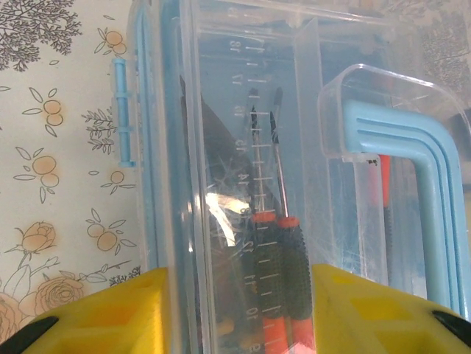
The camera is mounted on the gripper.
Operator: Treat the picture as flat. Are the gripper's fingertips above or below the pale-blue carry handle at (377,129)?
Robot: below
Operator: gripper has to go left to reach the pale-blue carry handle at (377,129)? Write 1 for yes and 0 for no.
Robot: 0
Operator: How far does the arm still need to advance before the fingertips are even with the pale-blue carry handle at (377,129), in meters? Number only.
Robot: 0.032
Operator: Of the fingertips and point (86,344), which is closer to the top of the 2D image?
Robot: the fingertips
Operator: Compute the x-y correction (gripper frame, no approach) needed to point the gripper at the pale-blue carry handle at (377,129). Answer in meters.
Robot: right 0.049 / up 0.042
